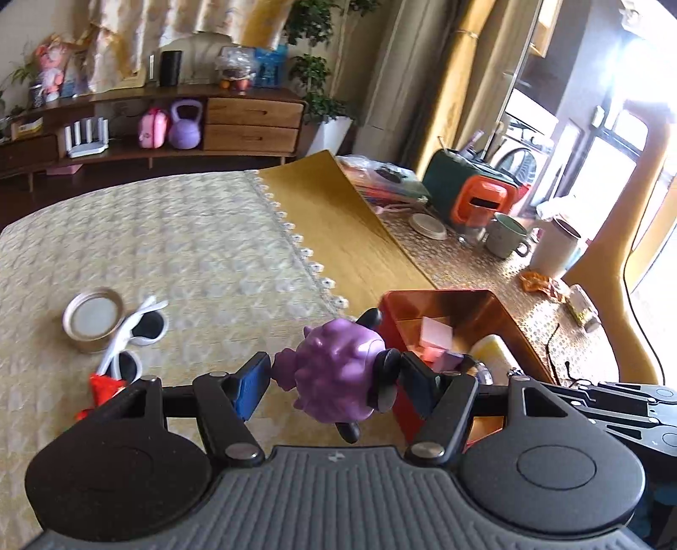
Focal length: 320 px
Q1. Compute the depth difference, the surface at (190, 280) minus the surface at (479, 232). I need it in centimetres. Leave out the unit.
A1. -26.7

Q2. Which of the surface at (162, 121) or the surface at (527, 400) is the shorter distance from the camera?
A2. surface at (527, 400)

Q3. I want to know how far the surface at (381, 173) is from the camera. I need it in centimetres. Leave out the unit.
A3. 64.3

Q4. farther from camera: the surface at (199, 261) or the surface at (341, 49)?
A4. surface at (341, 49)

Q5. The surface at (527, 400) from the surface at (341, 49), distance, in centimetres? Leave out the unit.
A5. 191.3

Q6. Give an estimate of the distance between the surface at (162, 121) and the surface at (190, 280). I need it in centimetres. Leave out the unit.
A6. 141.7

